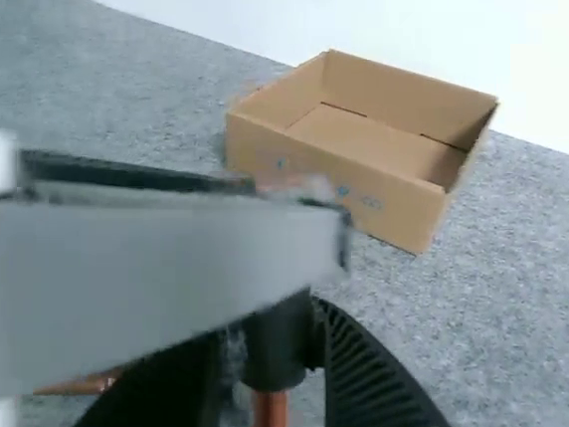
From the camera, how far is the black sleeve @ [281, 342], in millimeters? 108 mm
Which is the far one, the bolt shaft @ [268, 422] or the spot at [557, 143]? the spot at [557, 143]
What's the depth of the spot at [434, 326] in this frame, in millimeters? 242 mm
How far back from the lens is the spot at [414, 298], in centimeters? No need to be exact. 26 cm
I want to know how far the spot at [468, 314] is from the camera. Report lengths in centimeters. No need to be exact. 25 cm
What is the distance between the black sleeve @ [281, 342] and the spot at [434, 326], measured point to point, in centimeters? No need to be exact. 16 cm
